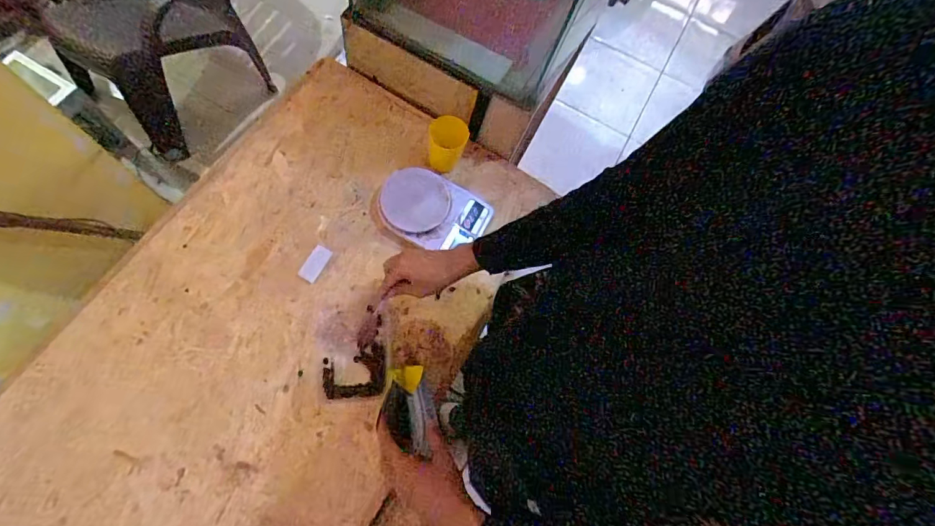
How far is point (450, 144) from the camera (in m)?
0.778
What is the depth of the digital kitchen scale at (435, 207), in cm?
78.8
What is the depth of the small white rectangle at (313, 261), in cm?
76.5
